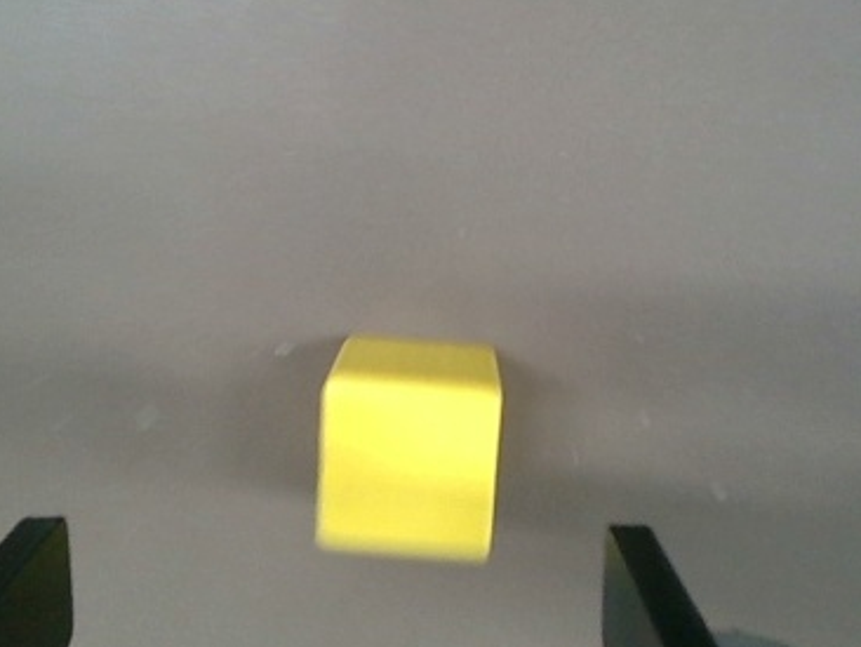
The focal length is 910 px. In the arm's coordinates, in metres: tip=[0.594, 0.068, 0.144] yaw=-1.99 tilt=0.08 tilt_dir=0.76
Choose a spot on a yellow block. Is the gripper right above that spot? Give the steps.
Yellow block: pixel (412, 410)
Going straight down, the gripper lands at: (388, 406)
Offset right in the image ~ 0.007 m
Offset up in the image ~ -0.001 m
Image right, in the arm's axes = (cos(yaw), sin(yaw)) = (cos(-1.99), sin(-1.99)) = (-0.407, -0.913)
Image up, in the arm's axes = (-sin(yaw), cos(yaw)) = (0.913, -0.407)
Move = offset right * image right + offset up * image up = 0.007 * (-0.407, -0.913) + (-0.001) * (0.913, -0.407) = (-0.004, -0.006) m
Target = tip + move = (0.594, 0.068) + (-0.004, -0.006) = (0.590, 0.062) m
Distance to move = sqrt((-0.004)**2 + (-0.006)**2) = 0.007 m
Lined up (within 0.02 m)? 0.007 < 0.02, so yes
